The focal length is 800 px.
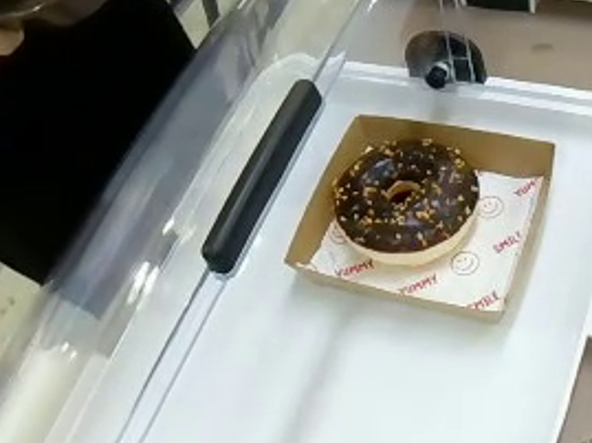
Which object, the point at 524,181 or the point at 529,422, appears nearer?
the point at 529,422

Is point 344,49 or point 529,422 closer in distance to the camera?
point 344,49

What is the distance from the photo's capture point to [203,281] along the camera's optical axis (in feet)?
1.015

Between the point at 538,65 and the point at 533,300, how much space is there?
0.209 metres

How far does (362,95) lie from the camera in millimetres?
574

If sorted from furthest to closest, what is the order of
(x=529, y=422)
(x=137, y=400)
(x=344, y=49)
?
(x=529, y=422) → (x=344, y=49) → (x=137, y=400)

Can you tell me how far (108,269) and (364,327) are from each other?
0.627 ft

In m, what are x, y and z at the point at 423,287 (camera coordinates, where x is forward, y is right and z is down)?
(0.481, 0.078, 0.040)

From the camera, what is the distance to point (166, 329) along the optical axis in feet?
1.004

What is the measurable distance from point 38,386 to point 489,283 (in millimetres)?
275

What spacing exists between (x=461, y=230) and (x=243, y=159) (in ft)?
0.617

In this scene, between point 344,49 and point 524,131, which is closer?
point 344,49

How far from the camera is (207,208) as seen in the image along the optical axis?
33.5cm

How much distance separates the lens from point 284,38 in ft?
1.284

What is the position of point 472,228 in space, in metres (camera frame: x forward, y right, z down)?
(0.494, 0.111, 0.004)

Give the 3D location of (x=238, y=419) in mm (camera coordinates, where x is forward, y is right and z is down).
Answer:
(465, -35, 118)

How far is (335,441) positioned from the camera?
44.1cm

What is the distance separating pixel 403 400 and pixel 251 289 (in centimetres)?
13.0

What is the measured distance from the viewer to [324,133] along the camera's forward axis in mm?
569

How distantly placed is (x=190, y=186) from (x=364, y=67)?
0.277 metres

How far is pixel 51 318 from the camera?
1.122ft

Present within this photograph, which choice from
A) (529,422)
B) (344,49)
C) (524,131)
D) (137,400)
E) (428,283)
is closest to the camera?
(137,400)

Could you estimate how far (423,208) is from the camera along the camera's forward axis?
48.0cm
